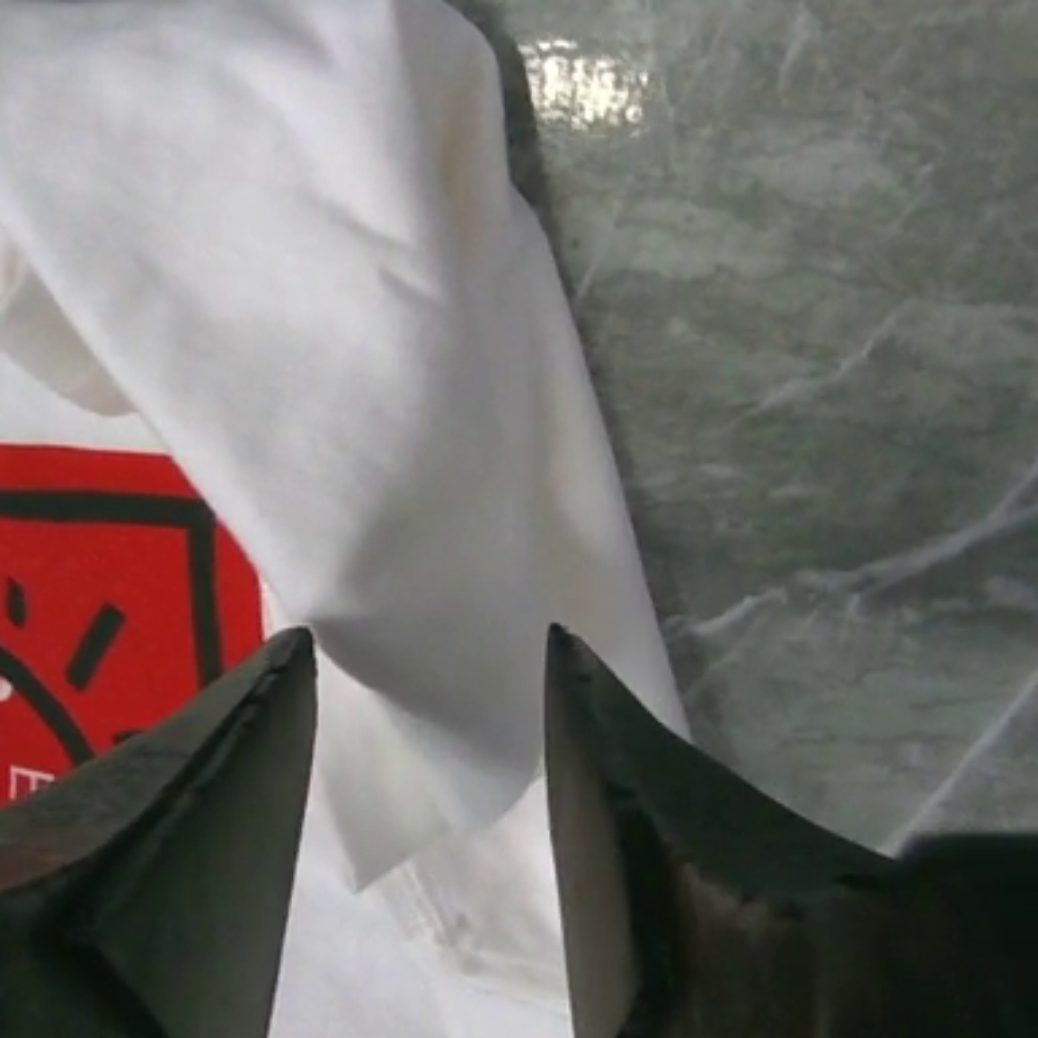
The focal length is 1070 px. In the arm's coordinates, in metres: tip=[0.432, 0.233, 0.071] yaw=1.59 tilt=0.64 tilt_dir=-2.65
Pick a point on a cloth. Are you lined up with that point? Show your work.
Cloth: pixel (44, 351)
Spot straight below the gripper: (450, 627)
Offset right in the image: about -0.071 m
Offset up in the image: about 0.037 m
Image right, in the arm's axes = (cos(yaw), sin(yaw)) = (cos(1.59), sin(1.59)) = (-0.019, 1.000)
Image up, in the arm's axes = (-sin(yaw), cos(yaw)) = (-1.000, -0.019)
Move = offset right * image right + offset up * image up = -0.071 * (-0.019, 1.000) + 0.037 * (-1.000, -0.019) = (-0.036, -0.072) m
Goal = tip + move = (0.432, 0.233) + (-0.036, -0.072) = (0.396, 0.161) m
Distance to move = sqrt((-0.036)^2 + (-0.072)^2) = 0.080 m
Lined up (within 0.02 m)? 0.080 >= 0.02, so no
